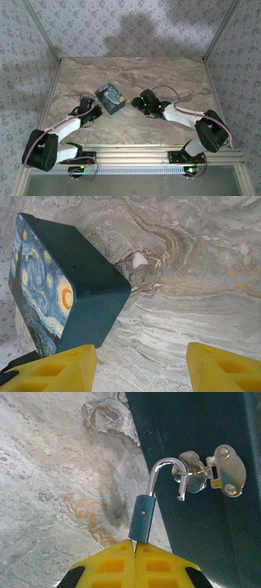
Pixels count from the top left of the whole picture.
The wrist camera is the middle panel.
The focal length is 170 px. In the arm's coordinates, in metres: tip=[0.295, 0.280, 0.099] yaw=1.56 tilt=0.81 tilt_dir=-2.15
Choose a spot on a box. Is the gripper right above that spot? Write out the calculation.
Box: at (82, 283)
Where the gripper would land: (200, 322)
Error right in the image ~ -0.078 m
Error up in the image ~ 0.038 m
Image right, in the arm's axes = (cos(yaw), sin(yaw)) = (cos(1.56), sin(1.56)) = (0.011, 1.000)
Image up, in the arm's axes = (-sin(yaw), cos(yaw)) = (-1.000, 0.011)
Move = error right * image right + error up * image up = -0.078 * (0.011, 1.000) + 0.038 * (-1.000, 0.011) = (-0.039, -0.078) m
Target = tip + move = (0.295, 0.280) + (-0.039, -0.078) = (0.256, 0.202) m
Length of the move = sqrt((-0.039)**2 + (-0.078)**2) = 0.087 m
Lined up (within 0.02 m)? 0.087 >= 0.02, so no
